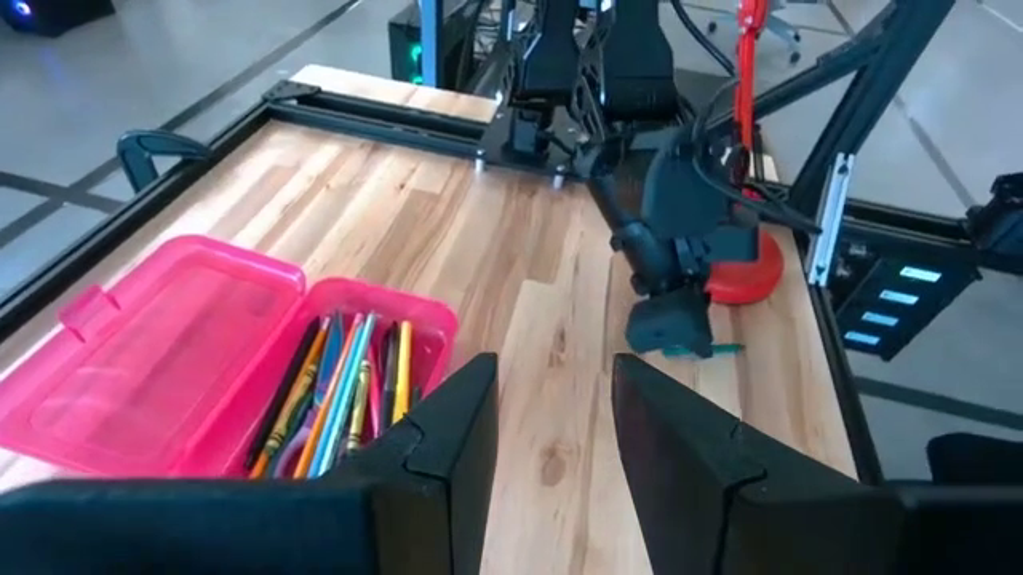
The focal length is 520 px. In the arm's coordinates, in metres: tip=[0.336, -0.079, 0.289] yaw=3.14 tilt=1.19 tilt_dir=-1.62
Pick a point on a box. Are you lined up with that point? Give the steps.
Box: at (192, 360)
Where the gripper would land if it went straight down: below the image
Error right in the image ≈ -0.256 m
Error up in the image ≈ 0.221 m
Image right, in the arm's axes = (cos(yaw), sin(yaw)) = (cos(3.14), sin(3.14)) = (-1.000, 0.002)
Image up, in the arm's axes = (-sin(yaw), cos(yaw)) = (-0.002, -1.000)
Move = error right × image right + error up × image up = -0.256 × (-1.000, 0.002) + 0.221 × (-0.002, -1.000) = (0.256, -0.222) m
Target = tip + move = (0.336, -0.079) + (0.256, -0.222) = (0.592, -0.301) m
Distance to move = √(0.256² + (-0.222)²) = 0.339 m
Lined up (within 0.02 m)? 0.339 ≥ 0.02, so no
